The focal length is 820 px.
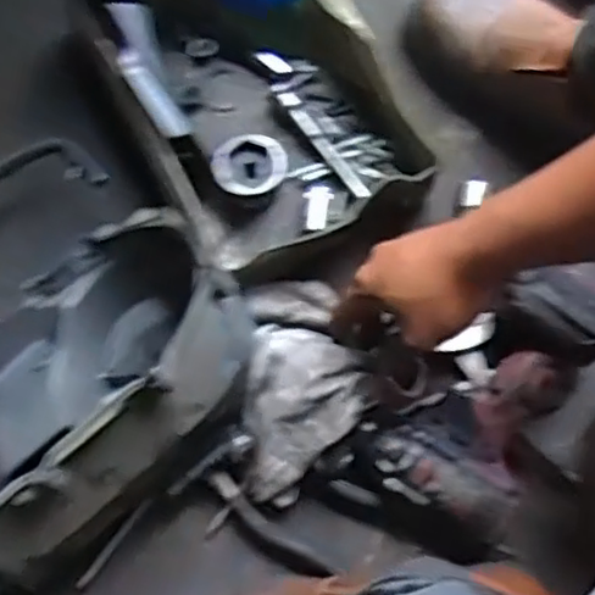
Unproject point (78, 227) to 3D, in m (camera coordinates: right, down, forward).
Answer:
(-0.188, -0.061, 0.717)

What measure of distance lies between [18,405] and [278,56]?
0.37 m

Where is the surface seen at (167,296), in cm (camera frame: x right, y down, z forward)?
(-10.4, -0.1, 66.6)

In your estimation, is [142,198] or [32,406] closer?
[32,406]

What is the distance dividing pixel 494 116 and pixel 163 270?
0.33m

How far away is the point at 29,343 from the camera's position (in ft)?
2.10

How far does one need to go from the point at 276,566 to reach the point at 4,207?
1.238ft

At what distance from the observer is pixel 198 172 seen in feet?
2.19

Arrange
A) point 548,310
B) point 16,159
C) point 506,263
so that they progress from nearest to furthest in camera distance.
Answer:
point 506,263
point 548,310
point 16,159

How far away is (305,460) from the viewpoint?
0.62m

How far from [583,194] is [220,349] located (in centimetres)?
26.2

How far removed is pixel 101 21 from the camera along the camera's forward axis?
2.262 ft

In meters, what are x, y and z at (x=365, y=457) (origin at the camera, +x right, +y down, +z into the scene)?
(0.051, 0.121, 0.627)

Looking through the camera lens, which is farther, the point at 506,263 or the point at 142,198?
the point at 142,198

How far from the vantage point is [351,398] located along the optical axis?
0.61 metres

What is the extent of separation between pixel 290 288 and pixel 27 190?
0.25m

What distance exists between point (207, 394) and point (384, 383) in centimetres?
13.3

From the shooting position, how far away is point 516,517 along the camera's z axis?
0.65m

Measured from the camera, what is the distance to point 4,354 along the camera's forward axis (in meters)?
0.64

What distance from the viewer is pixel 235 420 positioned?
0.63 metres

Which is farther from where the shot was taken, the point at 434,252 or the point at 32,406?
the point at 32,406

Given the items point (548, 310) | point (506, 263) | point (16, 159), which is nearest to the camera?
point (506, 263)

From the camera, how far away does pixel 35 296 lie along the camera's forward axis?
25.40 inches
